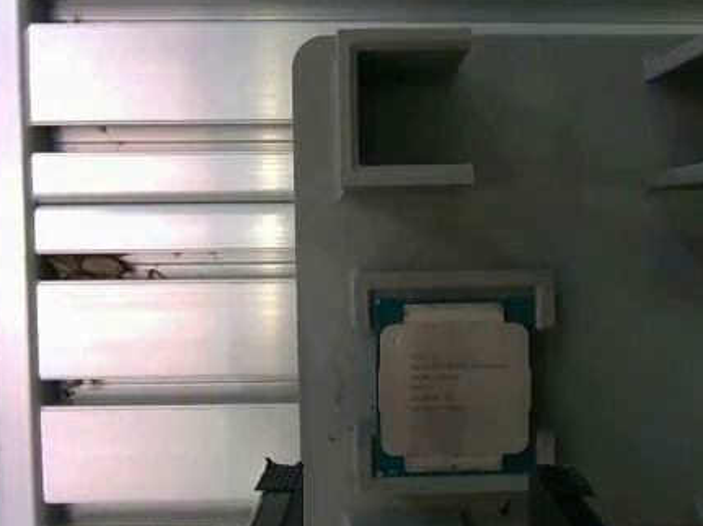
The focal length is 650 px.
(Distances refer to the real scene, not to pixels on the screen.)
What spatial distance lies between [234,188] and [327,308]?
1.86 inches

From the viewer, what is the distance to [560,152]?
7.56 inches

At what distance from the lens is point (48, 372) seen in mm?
206

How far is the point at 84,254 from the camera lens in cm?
20.6

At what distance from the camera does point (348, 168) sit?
6.11 inches

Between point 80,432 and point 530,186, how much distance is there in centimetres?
16.0

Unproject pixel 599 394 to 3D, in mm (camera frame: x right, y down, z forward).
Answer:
(77, 41, 198)

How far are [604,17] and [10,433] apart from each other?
0.23m

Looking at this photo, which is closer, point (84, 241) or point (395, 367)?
point (395, 367)

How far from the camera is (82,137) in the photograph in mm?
202

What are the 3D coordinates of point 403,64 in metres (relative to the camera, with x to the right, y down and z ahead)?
(0.014, -0.052, 0.168)

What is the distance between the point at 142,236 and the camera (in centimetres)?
20.3

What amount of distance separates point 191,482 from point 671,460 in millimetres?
151

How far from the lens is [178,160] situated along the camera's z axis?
201 mm

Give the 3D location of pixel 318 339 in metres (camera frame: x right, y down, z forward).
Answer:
(-0.010, 0.023, 0.197)

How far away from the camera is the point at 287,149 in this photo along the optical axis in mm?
200

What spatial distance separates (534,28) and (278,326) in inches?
4.85

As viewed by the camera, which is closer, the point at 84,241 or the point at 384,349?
the point at 384,349

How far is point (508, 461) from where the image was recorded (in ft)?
0.62

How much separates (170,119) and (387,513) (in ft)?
0.45
